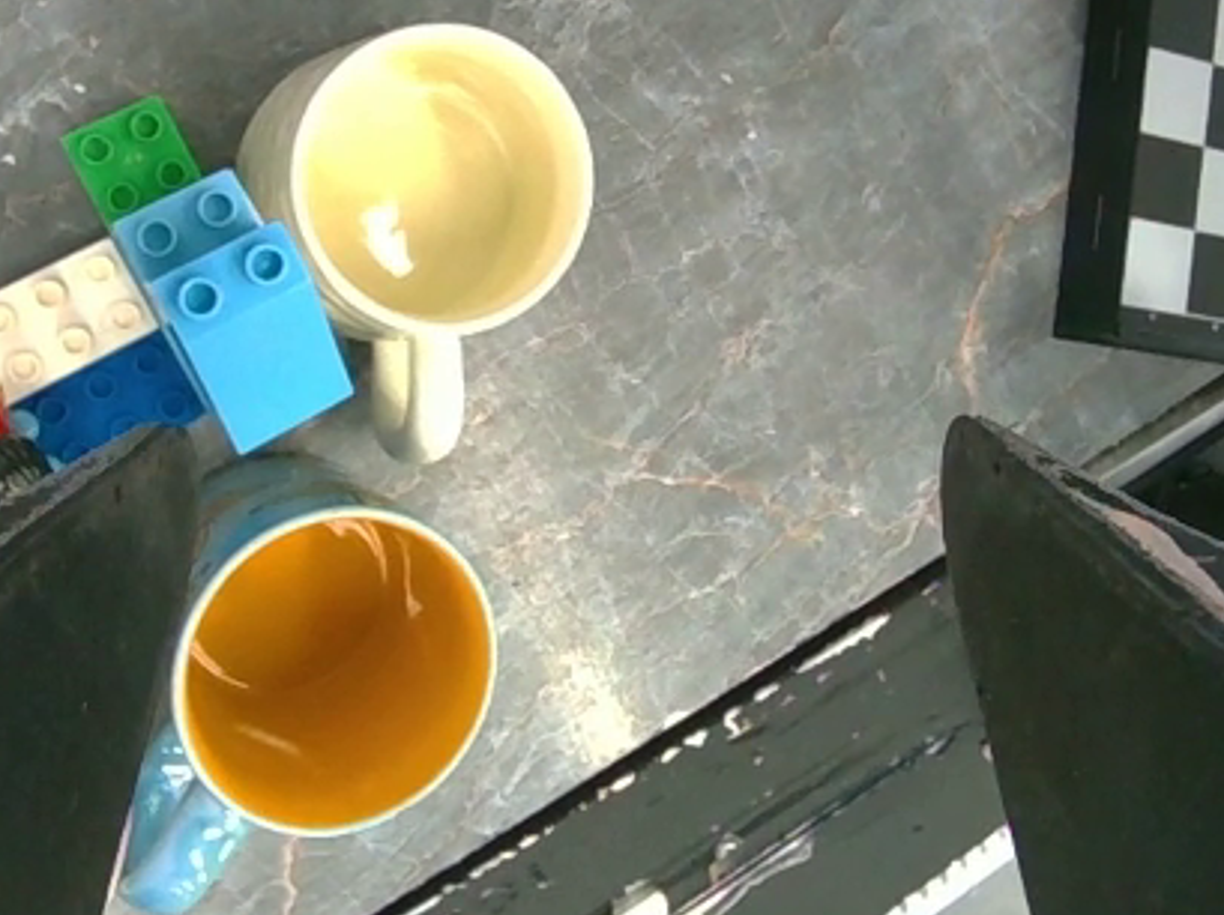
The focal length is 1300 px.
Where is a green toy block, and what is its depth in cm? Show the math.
Pixel: (133, 162)
Opposite edges: (83, 181), (179, 133)
Size in pixels = √((179 − 83)² + (181 − 133)²) = 107 px
Physical size ≈ 3.1 cm
Distance = focal length × physical size ÷ size in pixels = 1300 × 3.1 ÷ 107 = 37.7 cm
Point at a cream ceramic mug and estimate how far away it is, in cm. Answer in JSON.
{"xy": [414, 142], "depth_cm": 45.0}
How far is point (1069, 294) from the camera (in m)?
0.554
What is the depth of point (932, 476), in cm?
53.7
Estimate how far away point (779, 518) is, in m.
0.511
